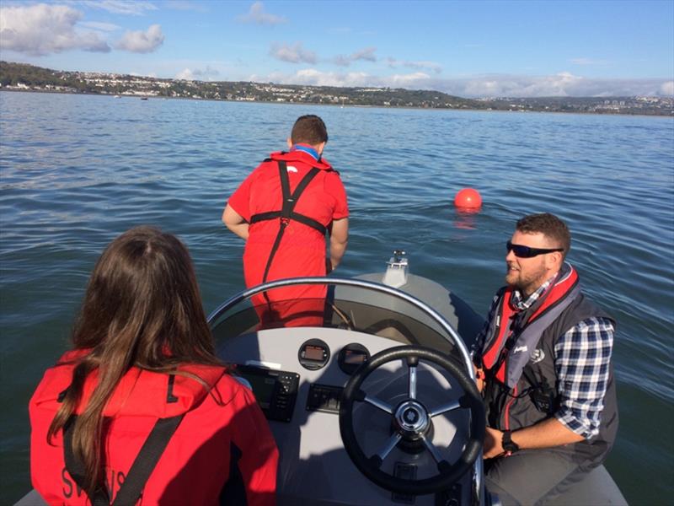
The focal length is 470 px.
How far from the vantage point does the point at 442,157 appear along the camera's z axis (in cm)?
1980

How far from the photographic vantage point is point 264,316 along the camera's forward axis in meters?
2.37

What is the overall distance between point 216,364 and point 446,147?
79.6ft

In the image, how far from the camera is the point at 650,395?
429cm

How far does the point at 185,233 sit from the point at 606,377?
283 inches

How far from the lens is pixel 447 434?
71.9 inches

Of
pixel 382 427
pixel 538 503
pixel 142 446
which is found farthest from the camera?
pixel 538 503

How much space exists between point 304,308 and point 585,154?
24.8m

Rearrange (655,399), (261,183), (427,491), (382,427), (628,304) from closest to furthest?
(427,491)
(382,427)
(261,183)
(655,399)
(628,304)

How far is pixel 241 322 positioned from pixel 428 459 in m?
1.13

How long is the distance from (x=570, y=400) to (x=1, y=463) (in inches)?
144

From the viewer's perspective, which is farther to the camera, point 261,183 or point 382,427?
point 261,183

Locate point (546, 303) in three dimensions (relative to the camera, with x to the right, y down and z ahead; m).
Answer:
(1.06, 0.25, 2.38)

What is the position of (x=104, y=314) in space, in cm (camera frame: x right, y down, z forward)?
(-65, 17, 130)

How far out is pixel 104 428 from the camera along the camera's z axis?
1194mm

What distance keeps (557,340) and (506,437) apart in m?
0.55

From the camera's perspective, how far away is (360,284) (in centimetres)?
220

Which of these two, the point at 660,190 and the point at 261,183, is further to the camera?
the point at 660,190

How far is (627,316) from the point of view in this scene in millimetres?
5762

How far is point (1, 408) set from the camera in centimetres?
376

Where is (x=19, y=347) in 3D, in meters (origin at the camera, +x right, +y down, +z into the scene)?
(-3.07, 0.91, 4.55)

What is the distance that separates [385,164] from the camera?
54.0 ft

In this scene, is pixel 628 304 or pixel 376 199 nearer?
pixel 628 304
